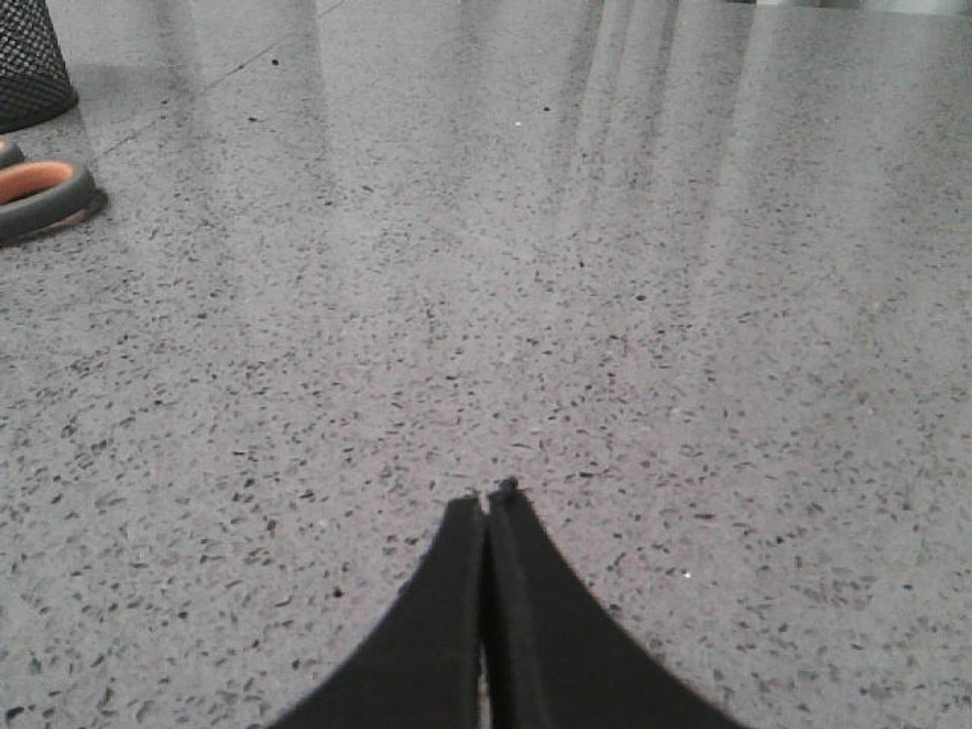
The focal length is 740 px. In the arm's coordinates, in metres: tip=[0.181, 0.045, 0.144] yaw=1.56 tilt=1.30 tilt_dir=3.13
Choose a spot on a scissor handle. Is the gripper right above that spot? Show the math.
Scissor handle: at (46, 193)
Spot straight below the gripper: (503, 683)
Gap right in the picture ≈ -0.159 m
Gap up in the picture ≈ 0.181 m
Picture right, in the arm's axes = (cos(yaw), sin(yaw)) = (cos(1.56), sin(1.56)) = (0.011, 1.000)
Picture up, in the arm's axes = (-sin(yaw), cos(yaw)) = (-1.000, 0.011)
Move = gap right × picture right + gap up × picture up = -0.159 × (0.011, 1.000) + 0.181 × (-1.000, 0.011) = (-0.183, -0.157) m
Target = tip + move = (0.181, 0.045) + (-0.183, -0.157) = (-0.002, -0.112) m
Distance to move = √((-0.183)² + (-0.157)²) = 0.241 m
Lined up (within 0.02 m)? 0.241 ≥ 0.02, so no
